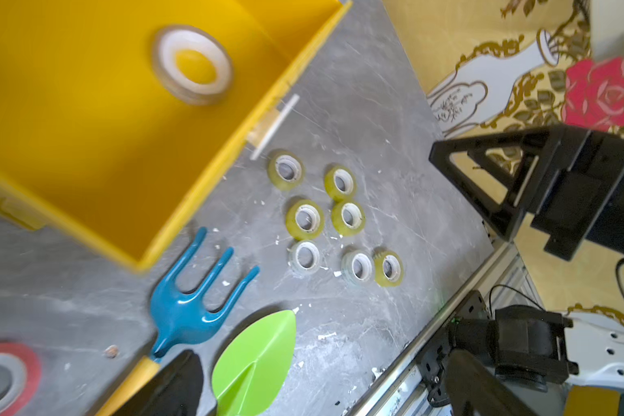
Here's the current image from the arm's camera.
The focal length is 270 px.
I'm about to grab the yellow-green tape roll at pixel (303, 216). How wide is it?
5.1 centimeters
